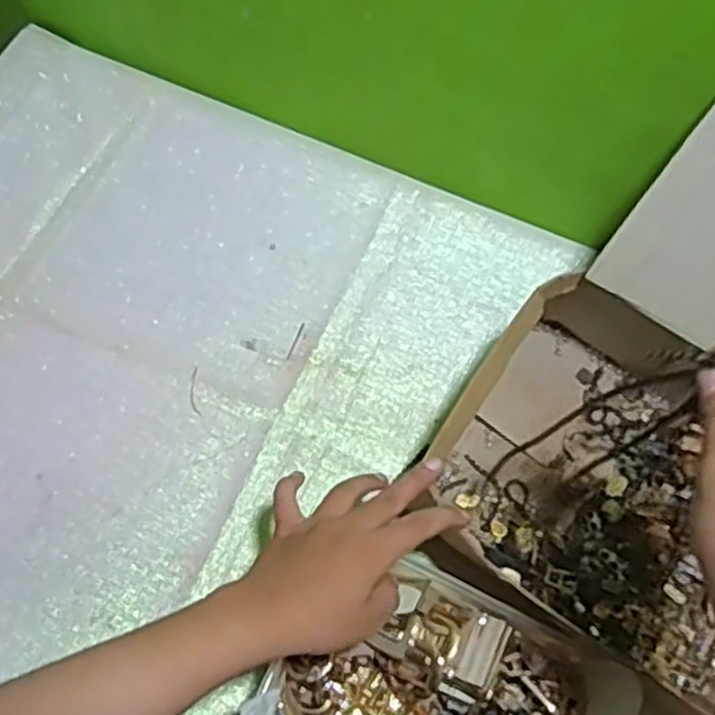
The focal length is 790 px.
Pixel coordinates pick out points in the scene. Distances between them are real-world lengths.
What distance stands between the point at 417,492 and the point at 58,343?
13.03 inches

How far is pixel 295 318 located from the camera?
67.9cm

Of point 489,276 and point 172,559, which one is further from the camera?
point 489,276

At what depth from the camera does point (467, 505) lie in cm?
62.2

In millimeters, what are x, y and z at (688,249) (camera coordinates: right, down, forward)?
(206, -68, 573)

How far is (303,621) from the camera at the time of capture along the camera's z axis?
1.465 feet

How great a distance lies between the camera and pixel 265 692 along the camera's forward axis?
0.48m

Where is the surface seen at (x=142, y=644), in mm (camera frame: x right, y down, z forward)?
(-115, 153, 402)

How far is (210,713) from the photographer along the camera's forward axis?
1.767 ft

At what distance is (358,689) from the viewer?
20.43 inches

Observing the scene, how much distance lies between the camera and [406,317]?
69.8 cm

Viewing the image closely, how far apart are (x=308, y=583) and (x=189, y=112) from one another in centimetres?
49.6

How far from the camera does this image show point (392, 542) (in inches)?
19.12

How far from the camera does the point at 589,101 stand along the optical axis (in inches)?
24.48

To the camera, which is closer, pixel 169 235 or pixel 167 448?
pixel 167 448

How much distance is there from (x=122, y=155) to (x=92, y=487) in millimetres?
324

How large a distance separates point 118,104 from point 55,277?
196mm

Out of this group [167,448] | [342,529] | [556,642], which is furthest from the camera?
[167,448]

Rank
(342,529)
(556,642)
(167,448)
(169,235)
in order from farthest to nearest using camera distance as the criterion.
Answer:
(169,235), (167,448), (556,642), (342,529)

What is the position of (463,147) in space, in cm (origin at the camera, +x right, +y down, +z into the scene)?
(8.0, -17.3, 69.8)

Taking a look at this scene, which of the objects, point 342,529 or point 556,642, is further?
point 556,642

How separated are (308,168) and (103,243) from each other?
0.677 ft

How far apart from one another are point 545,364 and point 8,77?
0.56m
